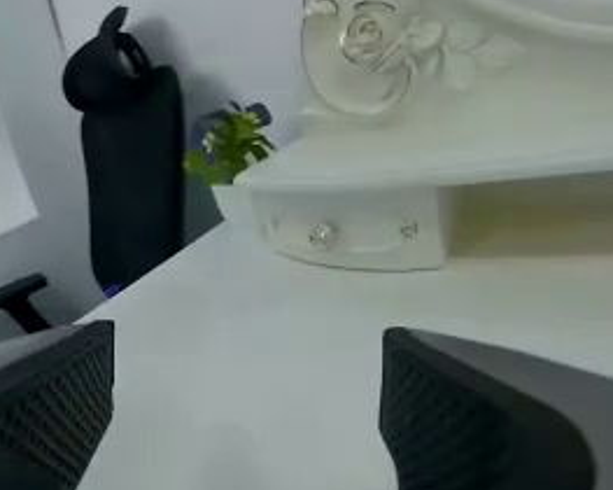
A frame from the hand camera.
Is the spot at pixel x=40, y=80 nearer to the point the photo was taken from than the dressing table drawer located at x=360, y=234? no
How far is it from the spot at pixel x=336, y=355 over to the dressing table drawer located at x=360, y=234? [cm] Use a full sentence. The direct distance between the spot at pixel x=336, y=355 and the dressing table drawer located at x=360, y=234 works out to 10.0 cm.
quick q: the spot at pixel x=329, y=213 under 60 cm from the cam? yes
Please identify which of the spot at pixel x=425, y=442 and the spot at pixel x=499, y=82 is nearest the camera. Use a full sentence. Between the spot at pixel x=425, y=442 and the spot at pixel x=499, y=82, the one that comes first in depth is the spot at pixel x=425, y=442.
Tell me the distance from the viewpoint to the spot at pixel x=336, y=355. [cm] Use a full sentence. The camera sees the spot at pixel x=336, y=355 at a depth of 23.8 cm.
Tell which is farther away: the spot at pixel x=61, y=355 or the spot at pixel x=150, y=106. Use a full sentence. Of the spot at pixel x=61, y=355 and the spot at pixel x=150, y=106, the camera is farther from the spot at pixel x=150, y=106.
